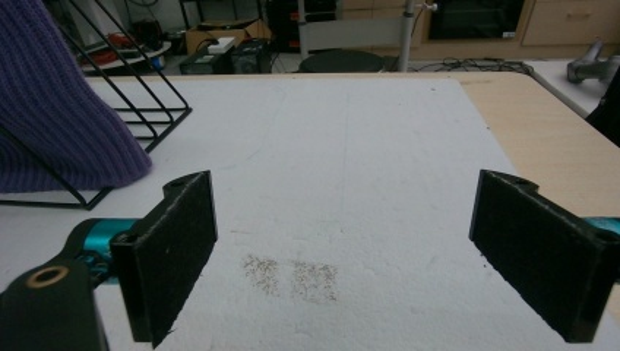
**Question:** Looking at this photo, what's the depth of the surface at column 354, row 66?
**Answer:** 112.5 cm.

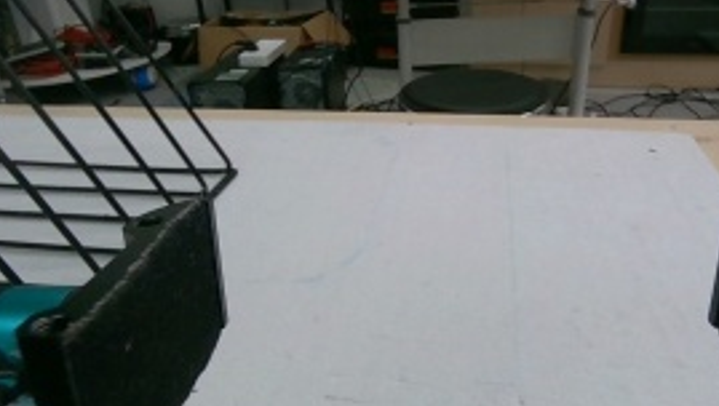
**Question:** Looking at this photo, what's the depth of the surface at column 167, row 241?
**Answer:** 8.3 cm.

